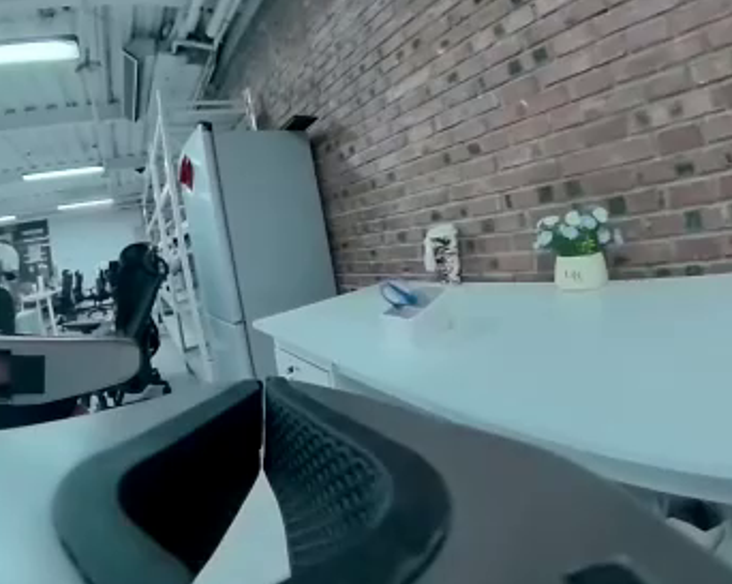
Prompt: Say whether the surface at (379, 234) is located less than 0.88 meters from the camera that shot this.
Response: no

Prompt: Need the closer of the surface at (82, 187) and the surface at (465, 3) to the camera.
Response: the surface at (465, 3)

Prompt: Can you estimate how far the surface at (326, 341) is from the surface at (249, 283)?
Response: approx. 0.64 meters

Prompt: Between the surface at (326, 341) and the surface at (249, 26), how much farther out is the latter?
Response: approx. 0.85 meters

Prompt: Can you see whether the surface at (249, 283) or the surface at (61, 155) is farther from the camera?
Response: the surface at (61, 155)

